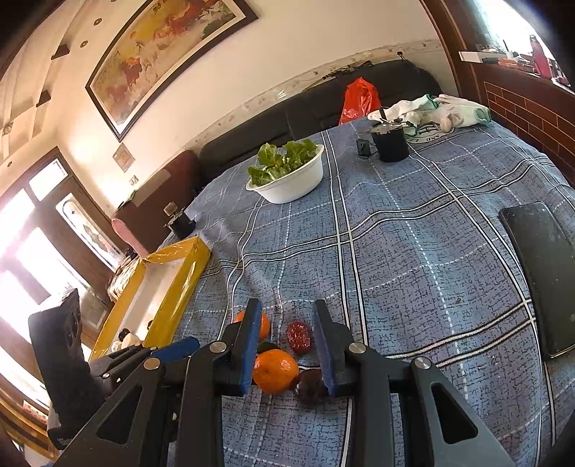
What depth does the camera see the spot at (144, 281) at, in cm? The depth is 45.3 cm.
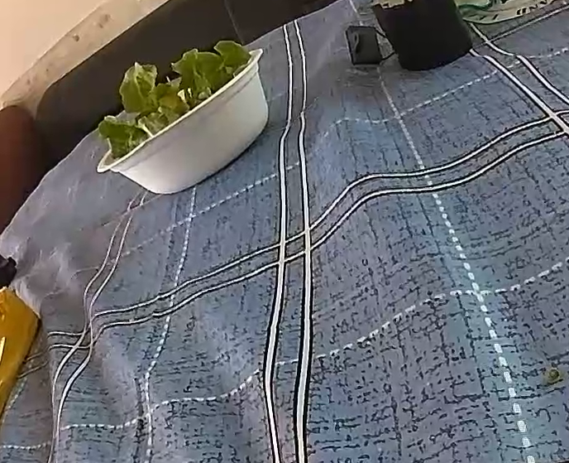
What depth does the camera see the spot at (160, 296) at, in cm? The depth is 28.9 cm.
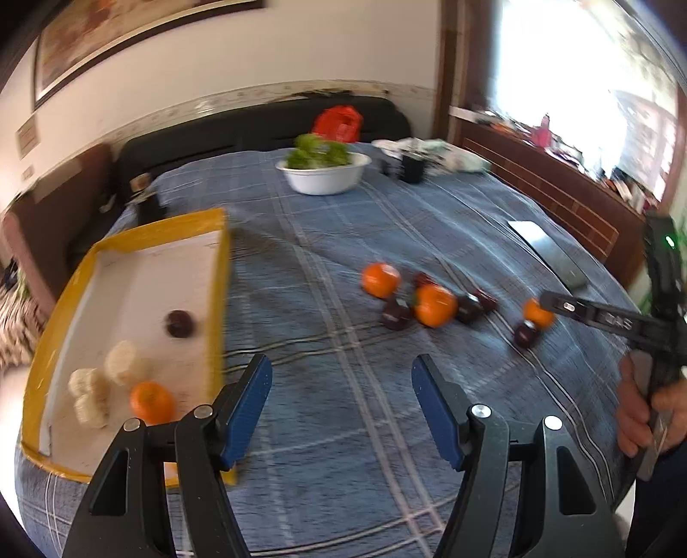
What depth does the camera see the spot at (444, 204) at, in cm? The depth is 40.8 cm.
